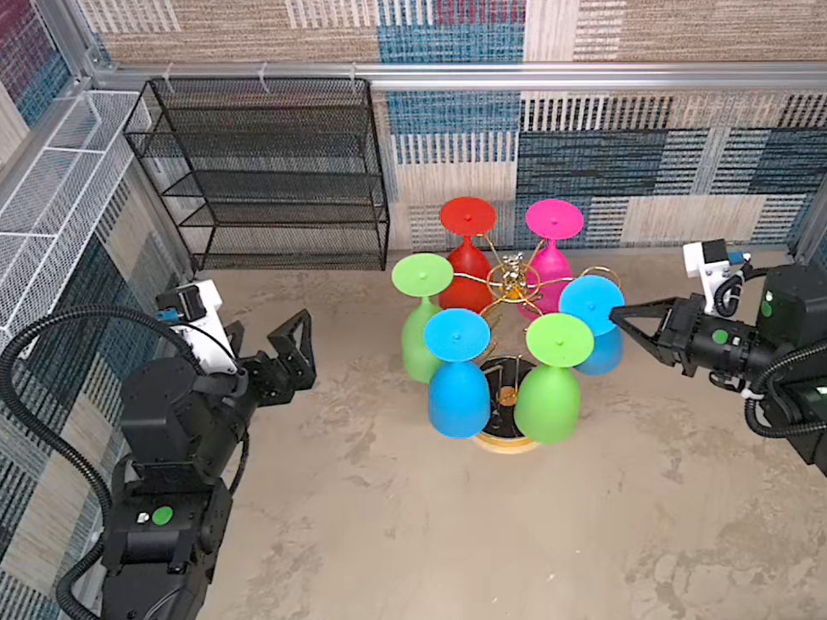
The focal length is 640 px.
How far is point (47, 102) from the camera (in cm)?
88.0
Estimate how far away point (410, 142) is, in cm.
108.1
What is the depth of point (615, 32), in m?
0.933
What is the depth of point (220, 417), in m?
0.586
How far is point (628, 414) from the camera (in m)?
1.013
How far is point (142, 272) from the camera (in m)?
1.118
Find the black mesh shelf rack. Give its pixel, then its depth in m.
(271, 174), 1.130 m
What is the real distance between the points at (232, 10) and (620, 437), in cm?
83.2
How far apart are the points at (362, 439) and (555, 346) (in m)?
0.405
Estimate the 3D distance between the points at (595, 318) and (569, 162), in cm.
46.4
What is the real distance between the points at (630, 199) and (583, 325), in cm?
53.3
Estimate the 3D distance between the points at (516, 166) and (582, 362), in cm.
53.0
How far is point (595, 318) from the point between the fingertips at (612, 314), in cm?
2.2
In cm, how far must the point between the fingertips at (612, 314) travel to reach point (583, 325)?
4.3
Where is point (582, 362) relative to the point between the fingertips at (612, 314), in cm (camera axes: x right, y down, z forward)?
-4.4, 5.3, -4.7
